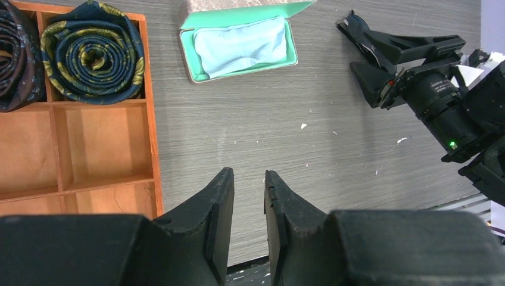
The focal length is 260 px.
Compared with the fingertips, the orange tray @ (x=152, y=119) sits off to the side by 0.10 m left.
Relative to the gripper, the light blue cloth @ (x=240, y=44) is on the left.
